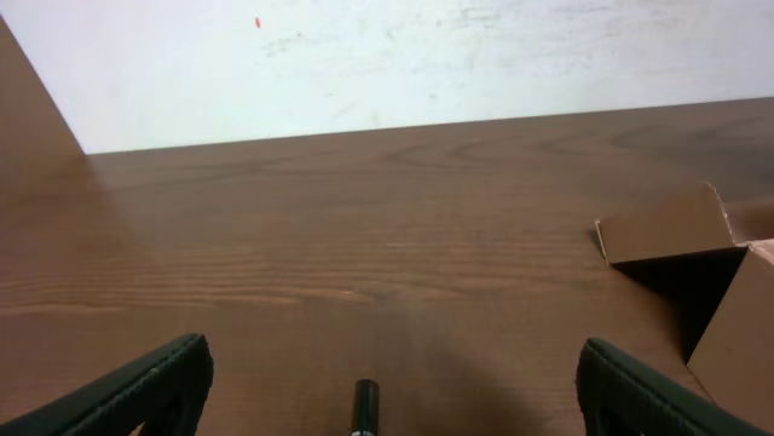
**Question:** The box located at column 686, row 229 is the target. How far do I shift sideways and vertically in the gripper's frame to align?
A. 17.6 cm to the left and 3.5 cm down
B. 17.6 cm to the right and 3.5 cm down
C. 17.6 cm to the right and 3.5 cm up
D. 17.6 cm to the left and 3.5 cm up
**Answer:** B. 17.6 cm to the right and 3.5 cm down

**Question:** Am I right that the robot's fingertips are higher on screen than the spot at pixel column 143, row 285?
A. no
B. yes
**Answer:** A. no

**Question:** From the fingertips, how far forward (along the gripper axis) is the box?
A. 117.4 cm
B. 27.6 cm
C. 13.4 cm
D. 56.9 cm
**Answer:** C. 13.4 cm

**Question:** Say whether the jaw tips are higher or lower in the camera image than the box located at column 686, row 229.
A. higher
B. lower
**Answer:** B. lower

